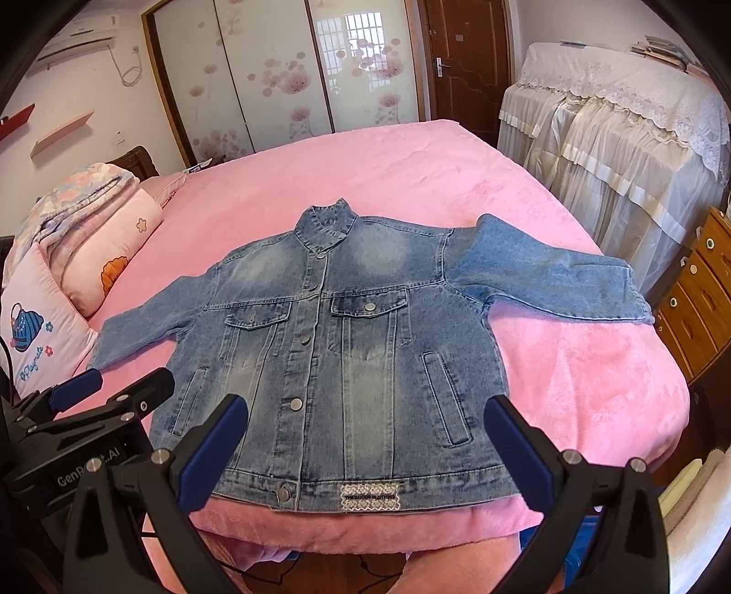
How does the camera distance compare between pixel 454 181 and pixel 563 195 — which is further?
pixel 563 195

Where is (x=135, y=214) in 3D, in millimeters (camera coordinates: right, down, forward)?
(-967, -425, 818)

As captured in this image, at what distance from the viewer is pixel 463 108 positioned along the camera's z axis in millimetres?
2195

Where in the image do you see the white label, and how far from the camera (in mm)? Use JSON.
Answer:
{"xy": [371, 497], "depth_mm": 265}

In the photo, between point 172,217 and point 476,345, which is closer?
point 476,345

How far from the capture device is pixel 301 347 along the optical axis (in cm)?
42.1

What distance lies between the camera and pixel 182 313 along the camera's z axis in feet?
1.69

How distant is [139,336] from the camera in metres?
0.49

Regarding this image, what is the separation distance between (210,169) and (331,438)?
1.89 m

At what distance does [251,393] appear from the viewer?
378mm

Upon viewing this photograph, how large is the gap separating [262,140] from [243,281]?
6.881 ft

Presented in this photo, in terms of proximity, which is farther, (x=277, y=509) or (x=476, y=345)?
(x=476, y=345)

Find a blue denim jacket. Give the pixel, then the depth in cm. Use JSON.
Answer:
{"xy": [347, 347], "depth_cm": 40.5}

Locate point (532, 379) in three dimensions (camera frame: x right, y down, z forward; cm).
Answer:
(23.0, 9.0, 33.1)

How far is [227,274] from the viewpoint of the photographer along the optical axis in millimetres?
579

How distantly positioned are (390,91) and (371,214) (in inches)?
71.95

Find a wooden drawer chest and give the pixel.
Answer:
[699,283]

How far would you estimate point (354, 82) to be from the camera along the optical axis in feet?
5.26

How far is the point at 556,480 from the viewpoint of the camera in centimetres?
5.7

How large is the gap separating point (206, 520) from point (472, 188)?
93.8cm
